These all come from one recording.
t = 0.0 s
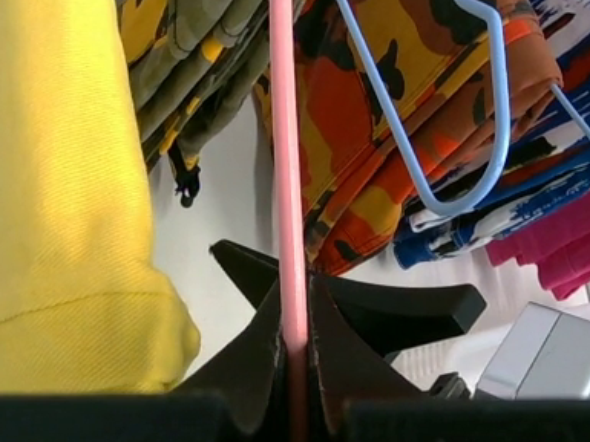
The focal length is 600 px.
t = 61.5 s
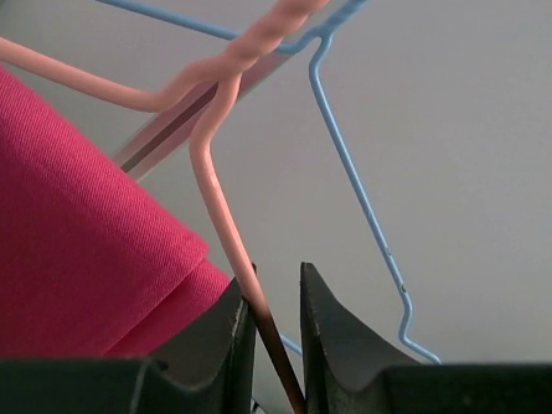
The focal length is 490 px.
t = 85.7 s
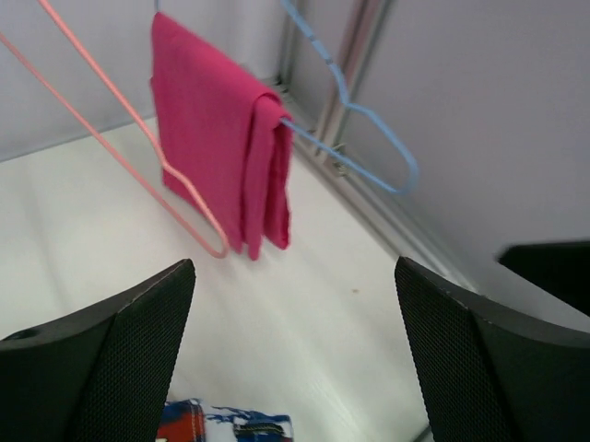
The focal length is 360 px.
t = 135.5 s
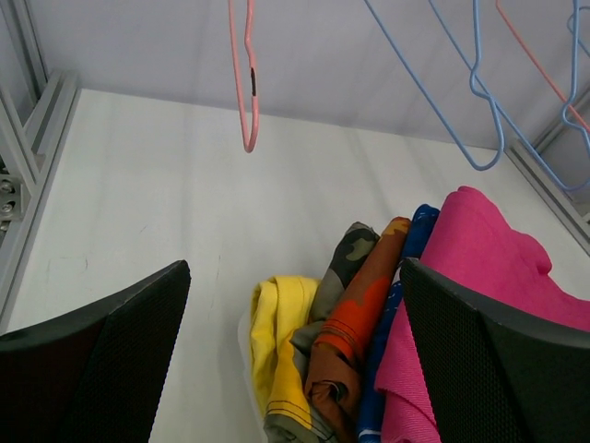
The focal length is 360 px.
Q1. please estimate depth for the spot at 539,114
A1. Its depth is about 92.1 centimeters.

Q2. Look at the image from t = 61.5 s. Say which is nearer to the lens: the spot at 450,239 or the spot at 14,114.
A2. The spot at 14,114 is nearer the lens.

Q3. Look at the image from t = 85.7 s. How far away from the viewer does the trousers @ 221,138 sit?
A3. Roughly 40.2 centimeters.

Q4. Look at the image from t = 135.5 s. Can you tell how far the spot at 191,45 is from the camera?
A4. 65.4 centimeters from the camera.

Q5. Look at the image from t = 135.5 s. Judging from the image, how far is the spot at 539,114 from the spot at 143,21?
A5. Looks like 94.4 centimeters.

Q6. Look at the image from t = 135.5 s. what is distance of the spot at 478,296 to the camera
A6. It's 10.3 centimeters away.

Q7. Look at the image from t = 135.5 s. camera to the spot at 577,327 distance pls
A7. Roughly 36.6 centimeters.

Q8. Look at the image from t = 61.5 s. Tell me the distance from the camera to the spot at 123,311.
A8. I'd say 25.4 centimeters.

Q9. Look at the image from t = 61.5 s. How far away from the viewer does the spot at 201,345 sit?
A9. Close to 8.5 centimeters.

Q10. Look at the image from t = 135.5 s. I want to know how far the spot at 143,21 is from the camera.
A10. 61.2 centimeters, roughly.

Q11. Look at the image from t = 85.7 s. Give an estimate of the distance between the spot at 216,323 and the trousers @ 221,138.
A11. About 26.6 centimeters, straight-line.

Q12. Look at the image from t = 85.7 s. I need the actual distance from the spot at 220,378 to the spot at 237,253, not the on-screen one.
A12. Approximately 18.9 centimeters.

